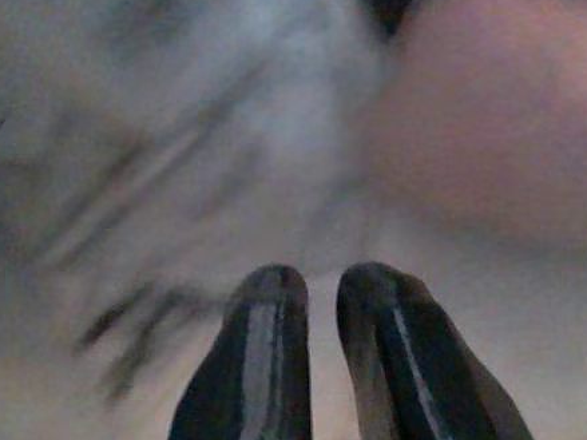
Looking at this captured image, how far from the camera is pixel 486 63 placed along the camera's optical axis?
1.114 feet

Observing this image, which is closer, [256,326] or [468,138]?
[256,326]

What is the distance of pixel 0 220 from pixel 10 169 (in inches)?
2.99

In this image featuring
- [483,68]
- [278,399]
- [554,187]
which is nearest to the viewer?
[278,399]

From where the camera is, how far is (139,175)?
2.374 feet

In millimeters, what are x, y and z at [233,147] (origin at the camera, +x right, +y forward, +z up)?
(-76, 694, 90)

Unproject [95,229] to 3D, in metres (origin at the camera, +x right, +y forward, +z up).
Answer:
(-0.266, 0.730, -0.013)

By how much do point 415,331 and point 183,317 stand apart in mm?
608

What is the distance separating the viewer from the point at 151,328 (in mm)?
658

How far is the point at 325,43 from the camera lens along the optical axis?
2.338 feet

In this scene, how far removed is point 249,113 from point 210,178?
9.8 cm

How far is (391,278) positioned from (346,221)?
570mm

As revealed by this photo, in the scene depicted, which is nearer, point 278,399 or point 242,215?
point 278,399

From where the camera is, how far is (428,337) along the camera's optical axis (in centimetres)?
7.0

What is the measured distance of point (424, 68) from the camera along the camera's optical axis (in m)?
0.363

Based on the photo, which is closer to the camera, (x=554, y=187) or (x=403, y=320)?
(x=403, y=320)

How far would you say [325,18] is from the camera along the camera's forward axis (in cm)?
72.3

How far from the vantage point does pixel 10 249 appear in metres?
0.778

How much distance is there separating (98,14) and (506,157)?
2.117 ft

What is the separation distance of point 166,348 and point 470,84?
18.23 inches

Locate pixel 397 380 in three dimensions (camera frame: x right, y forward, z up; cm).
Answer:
(1.3, 6.5, -1.9)

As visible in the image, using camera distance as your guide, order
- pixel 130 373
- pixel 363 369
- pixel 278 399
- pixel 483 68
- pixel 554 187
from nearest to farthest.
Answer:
1. pixel 278 399
2. pixel 363 369
3. pixel 483 68
4. pixel 554 187
5. pixel 130 373

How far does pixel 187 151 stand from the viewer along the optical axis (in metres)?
0.709
